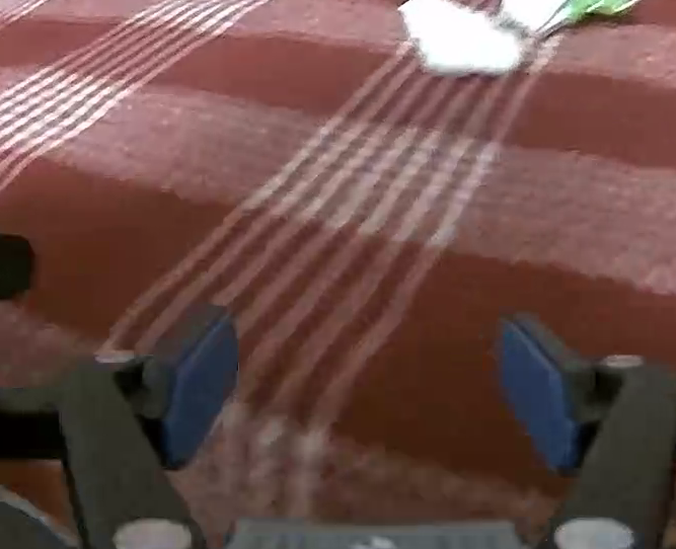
The point at (614, 447) vs the point at (452, 43): is the first one farther from the camera? (yes/no)
=> no
The point at (519, 253) vs the point at (317, 10): is the first one farther from the camera? (yes/no)
=> no
The point at (129, 404) vs the point at (541, 260): is the first one farther from the camera? (yes/no)
=> no
Estimate how far the point at (129, 404) lies from the point at (614, 447) in the physical scene. In centimetres, please.
=> 5.6
